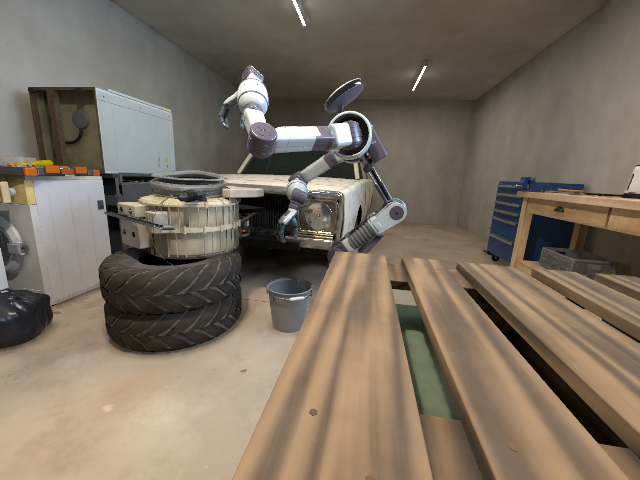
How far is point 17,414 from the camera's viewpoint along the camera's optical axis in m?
1.07

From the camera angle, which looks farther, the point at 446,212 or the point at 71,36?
the point at 446,212

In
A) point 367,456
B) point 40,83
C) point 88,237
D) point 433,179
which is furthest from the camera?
point 433,179

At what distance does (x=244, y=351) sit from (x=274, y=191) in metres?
1.30

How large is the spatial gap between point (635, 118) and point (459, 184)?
4.00 m

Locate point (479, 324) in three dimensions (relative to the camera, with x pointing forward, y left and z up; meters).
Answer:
(0.428, -0.241, -0.128)

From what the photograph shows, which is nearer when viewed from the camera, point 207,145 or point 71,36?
point 71,36

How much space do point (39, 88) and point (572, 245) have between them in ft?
15.16

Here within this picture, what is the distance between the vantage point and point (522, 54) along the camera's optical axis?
3.70 meters

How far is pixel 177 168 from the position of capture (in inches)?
164.02

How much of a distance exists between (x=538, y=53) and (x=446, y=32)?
55.79 inches

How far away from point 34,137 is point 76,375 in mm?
2235

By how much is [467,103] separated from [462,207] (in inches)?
83.70

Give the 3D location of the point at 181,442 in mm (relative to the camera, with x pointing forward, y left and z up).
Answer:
(989, 483, -706)

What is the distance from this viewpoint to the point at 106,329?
1544 millimetres

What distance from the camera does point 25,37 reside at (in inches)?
88.75

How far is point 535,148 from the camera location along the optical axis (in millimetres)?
3537

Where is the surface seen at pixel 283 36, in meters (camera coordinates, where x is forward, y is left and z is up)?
(3.519, 0.453, 2.526)

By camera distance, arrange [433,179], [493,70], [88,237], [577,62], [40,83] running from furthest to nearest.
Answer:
1. [433,179]
2. [493,70]
3. [577,62]
4. [40,83]
5. [88,237]

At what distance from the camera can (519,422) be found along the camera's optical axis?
0.834 ft

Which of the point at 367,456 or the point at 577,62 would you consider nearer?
the point at 367,456

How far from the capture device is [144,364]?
137.3cm

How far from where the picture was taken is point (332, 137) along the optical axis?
4.382 ft
